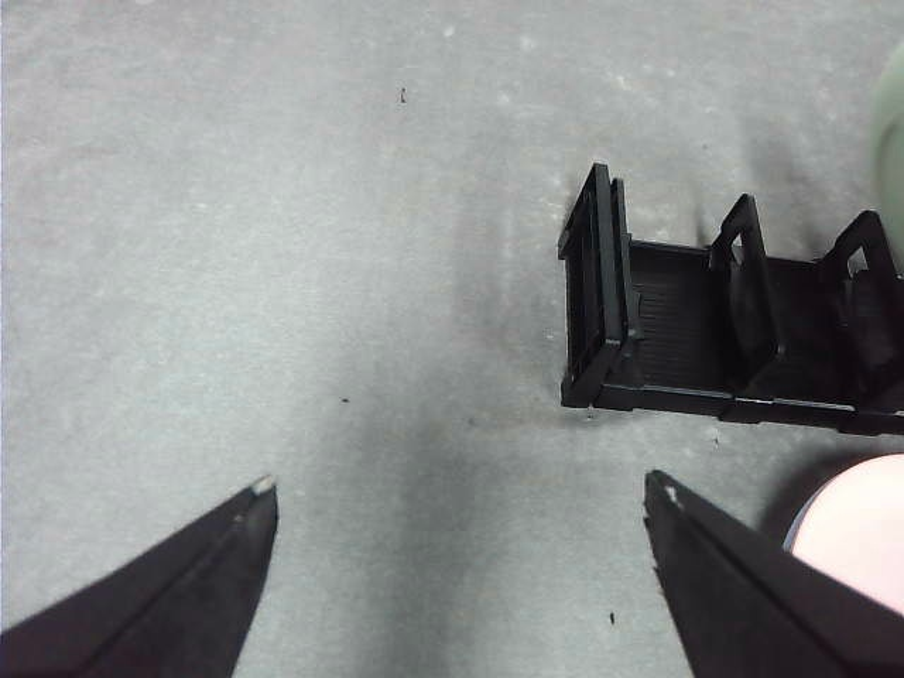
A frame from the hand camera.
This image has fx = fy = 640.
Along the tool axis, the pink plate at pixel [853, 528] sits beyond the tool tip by 0.193 m.
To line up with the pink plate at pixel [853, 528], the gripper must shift right.
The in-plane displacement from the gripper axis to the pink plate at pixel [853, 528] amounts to 0.216 m right and 0.152 m down.
